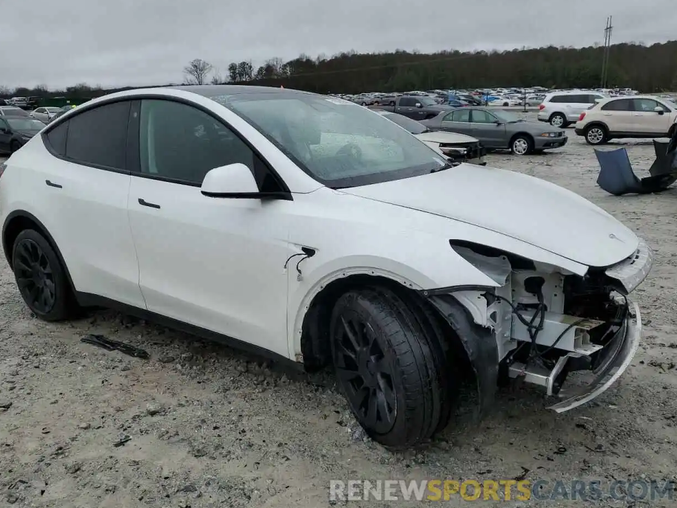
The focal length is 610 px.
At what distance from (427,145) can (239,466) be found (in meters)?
2.25

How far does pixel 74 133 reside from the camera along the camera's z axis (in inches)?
159

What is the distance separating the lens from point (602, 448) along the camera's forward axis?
278cm

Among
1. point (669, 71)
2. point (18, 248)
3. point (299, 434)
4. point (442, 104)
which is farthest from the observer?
point (669, 71)

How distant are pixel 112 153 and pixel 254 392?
1670 mm

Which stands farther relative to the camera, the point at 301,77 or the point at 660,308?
the point at 301,77

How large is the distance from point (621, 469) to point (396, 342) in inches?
44.8

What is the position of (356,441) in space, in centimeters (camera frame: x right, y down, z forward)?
(9, 89, 287)

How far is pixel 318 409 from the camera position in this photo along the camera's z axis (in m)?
3.17

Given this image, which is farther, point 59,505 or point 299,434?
point 299,434

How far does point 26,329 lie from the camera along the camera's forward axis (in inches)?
169

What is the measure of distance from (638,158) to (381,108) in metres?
16.1

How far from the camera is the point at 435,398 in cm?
251

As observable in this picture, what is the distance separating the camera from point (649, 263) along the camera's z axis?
2788mm

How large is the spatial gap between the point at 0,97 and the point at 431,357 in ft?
269

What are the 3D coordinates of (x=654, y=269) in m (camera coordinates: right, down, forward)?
(2.85, 0.14, 5.48)

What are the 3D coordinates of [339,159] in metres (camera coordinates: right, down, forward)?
(0.00, -0.49, 3.12)

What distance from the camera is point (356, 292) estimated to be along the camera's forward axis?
268 centimetres

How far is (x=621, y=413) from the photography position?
308 cm

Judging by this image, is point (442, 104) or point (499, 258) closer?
point (499, 258)

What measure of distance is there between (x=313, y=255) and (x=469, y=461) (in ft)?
3.78

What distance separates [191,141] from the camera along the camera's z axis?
3.33 metres

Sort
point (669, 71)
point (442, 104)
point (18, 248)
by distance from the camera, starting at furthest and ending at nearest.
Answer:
point (669, 71) > point (442, 104) > point (18, 248)
